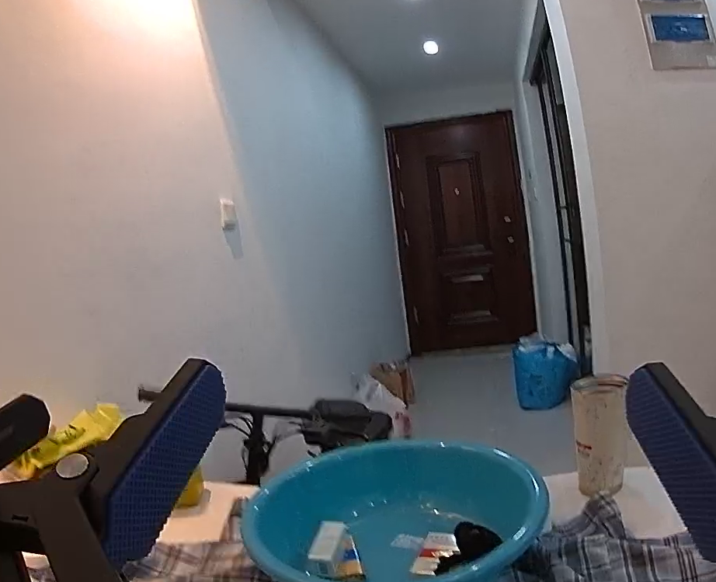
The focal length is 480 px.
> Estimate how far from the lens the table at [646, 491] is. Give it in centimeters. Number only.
53.4
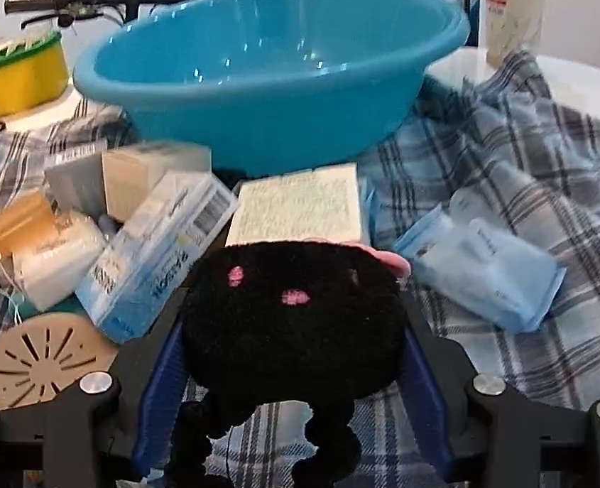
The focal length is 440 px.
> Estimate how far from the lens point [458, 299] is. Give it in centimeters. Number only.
21.1
